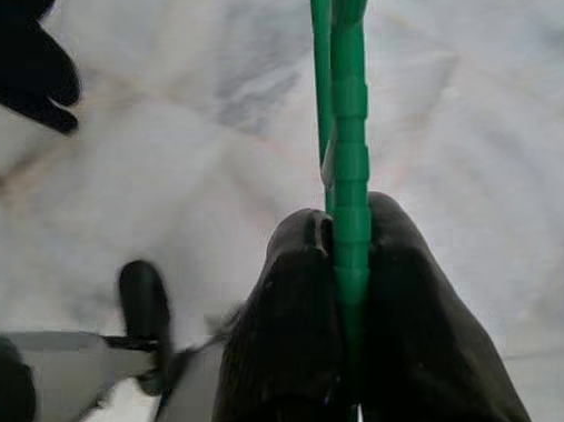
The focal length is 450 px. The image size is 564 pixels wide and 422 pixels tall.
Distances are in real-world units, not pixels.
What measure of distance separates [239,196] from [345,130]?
60.8 centimetres

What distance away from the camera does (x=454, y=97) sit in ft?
2.25

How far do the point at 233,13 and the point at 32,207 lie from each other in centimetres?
42.1

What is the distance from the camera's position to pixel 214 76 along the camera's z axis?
68.2cm

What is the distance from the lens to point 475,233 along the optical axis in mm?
674

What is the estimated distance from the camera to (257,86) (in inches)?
26.85

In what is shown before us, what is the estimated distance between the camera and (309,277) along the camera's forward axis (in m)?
0.06

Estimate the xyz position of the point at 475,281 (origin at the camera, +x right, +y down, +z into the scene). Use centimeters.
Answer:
(28.7, 10.5, 67.0)

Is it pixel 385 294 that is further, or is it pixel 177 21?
pixel 177 21

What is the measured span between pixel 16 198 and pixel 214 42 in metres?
0.38

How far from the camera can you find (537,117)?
0.69 meters

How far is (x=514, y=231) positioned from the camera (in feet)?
2.22

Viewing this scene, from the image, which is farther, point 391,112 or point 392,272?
point 391,112

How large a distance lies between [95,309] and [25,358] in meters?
0.33

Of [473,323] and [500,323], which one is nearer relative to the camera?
[473,323]

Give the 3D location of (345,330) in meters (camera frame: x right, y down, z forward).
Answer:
(0.009, 0.017, 0.065)

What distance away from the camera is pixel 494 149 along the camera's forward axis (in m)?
0.68
